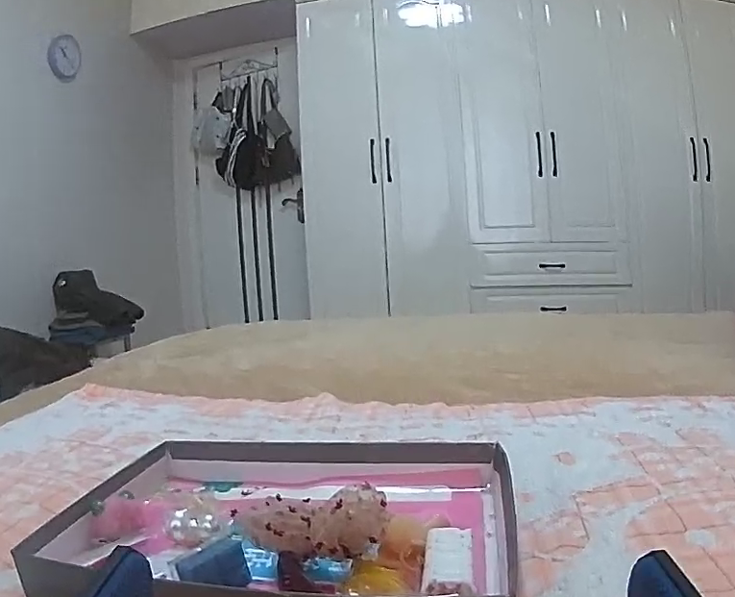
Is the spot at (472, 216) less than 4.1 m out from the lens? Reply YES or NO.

YES

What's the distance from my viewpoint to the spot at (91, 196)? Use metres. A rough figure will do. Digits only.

2.8

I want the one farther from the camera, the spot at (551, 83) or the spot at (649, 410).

spot at (551, 83)

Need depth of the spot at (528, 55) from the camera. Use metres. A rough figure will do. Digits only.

2.7

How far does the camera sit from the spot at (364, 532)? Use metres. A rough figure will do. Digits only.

0.3

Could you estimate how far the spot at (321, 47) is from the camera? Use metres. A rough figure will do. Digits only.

2.9

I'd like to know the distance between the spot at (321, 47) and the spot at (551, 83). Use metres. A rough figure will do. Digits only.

1.2

